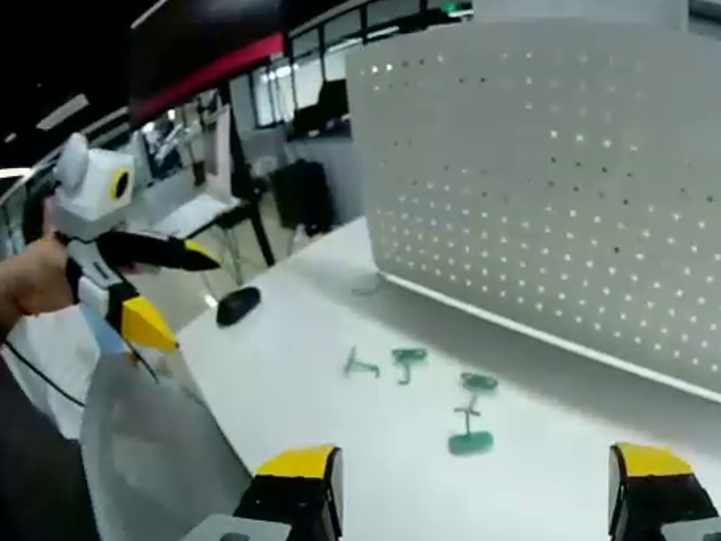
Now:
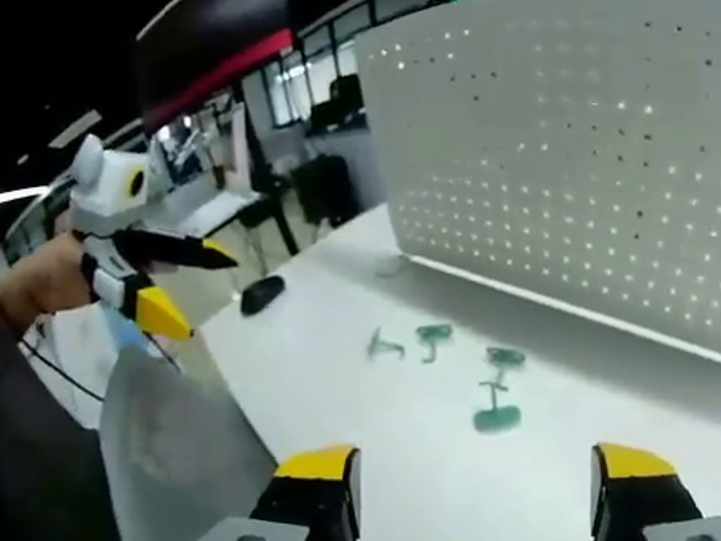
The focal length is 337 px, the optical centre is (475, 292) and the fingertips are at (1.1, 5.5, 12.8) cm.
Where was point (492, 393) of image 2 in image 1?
[466, 419]
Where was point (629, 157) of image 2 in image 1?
[609, 194]
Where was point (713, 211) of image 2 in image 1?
[688, 250]
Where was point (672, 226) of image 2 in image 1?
[647, 262]
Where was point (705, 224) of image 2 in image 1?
[680, 261]
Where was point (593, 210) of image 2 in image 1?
[570, 243]
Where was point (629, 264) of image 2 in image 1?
[603, 296]
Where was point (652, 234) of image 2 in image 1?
[626, 268]
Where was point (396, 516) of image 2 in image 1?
[375, 530]
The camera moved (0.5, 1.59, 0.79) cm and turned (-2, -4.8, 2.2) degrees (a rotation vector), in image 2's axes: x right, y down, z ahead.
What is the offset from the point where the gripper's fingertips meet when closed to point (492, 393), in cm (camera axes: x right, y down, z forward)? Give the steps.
Match in image 1: (466, 419)
Lens distortion: too large to triangulate
Estimated depth ≈ 33.6 cm
Right of the camera ≈ 1.8 cm
Down from the camera ≈ 10.3 cm
Offset = (right, down, depth) - fingertips = (1.8, 10.3, 33.6) - (1.1, 5.5, 12.8) = (0.7, 4.8, 20.8) cm
If I closed now, would that point be between the fingertips? no
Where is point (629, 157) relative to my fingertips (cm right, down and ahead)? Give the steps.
Match in image 1: (609, 194)
Lens distortion: too large to triangulate
Estimated depth ≈ 26.6 cm
Right of the camera ≈ 14.1 cm
Down from the camera ≈ -12.3 cm
Offset = (right, down, depth) - fingertips = (14.1, -12.3, 26.6) - (1.1, 5.5, 12.8) = (13.0, -17.8, 13.8) cm
If I closed now, would that point be between the fingertips? no
